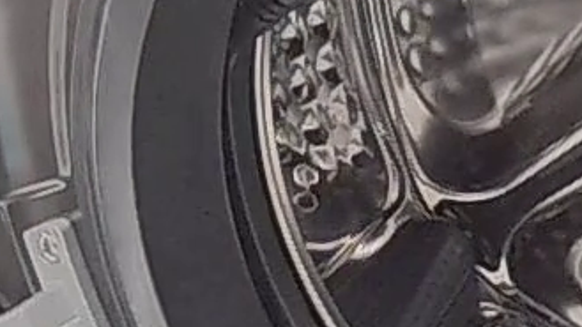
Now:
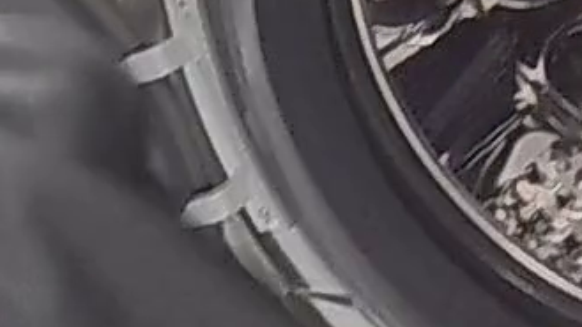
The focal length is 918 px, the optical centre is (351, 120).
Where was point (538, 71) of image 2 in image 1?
[501, 273]
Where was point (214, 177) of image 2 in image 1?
out of view
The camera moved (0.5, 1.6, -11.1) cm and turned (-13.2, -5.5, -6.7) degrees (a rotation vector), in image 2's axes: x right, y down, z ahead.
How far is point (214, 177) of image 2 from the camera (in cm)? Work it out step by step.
Same point in image 1: out of view, so can't triangulate
Depth by eye: about 45.0 cm
